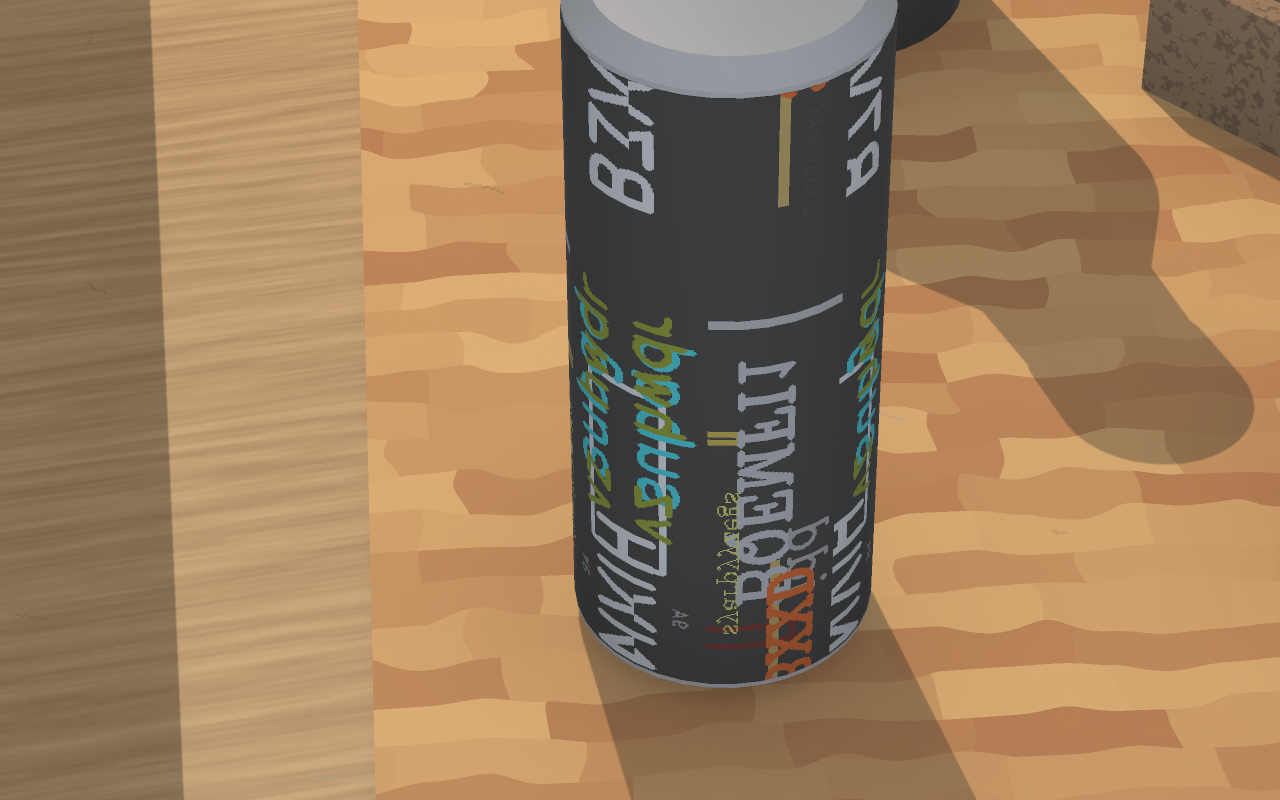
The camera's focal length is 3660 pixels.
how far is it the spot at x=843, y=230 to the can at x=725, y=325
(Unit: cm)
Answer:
2.4
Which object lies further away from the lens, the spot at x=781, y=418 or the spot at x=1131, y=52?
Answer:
spot at x=1131, y=52
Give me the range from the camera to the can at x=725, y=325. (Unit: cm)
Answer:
58.4
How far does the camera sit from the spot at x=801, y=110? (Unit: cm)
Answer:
55.9
